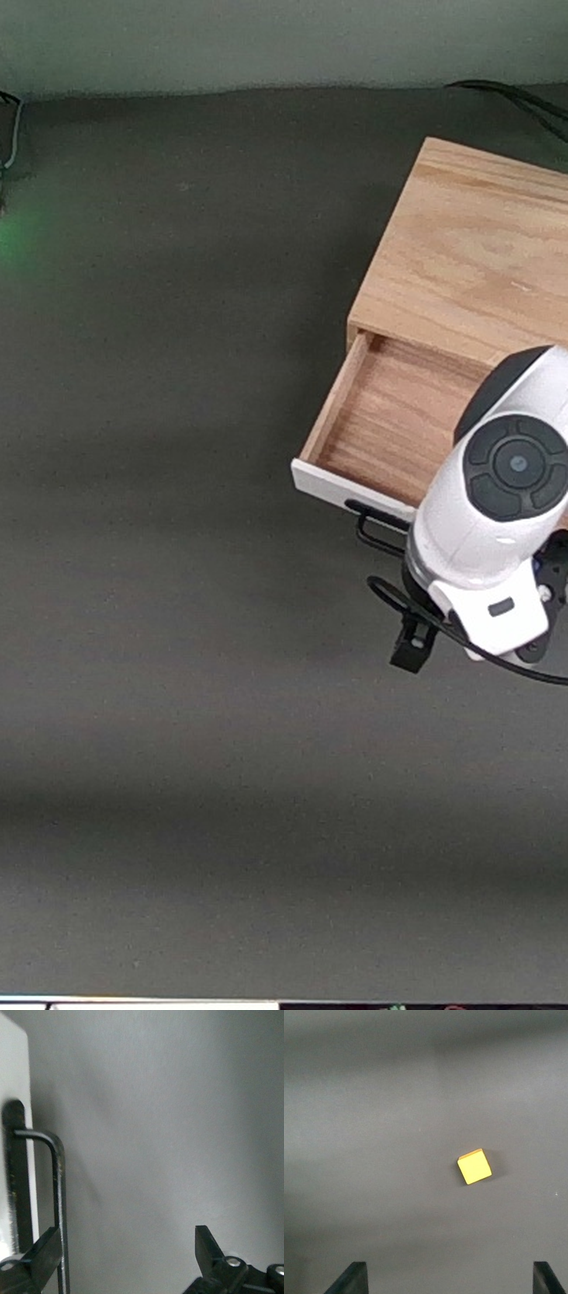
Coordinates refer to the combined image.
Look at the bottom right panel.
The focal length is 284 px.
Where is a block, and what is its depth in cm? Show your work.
Location: (474, 1166)
Endpoints: (468, 1153), (479, 1180)
Size in the image = sqrt((479 - 468)^2 + (1180 - 1153)^2) = 29 px
True size: about 5.5 cm
Depth = focal length * true size / size in the image = 284 * 5.5 / 29 = 53.9 cm
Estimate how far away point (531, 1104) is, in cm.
55.7
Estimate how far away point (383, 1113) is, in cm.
57.3
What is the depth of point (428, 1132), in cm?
57.6
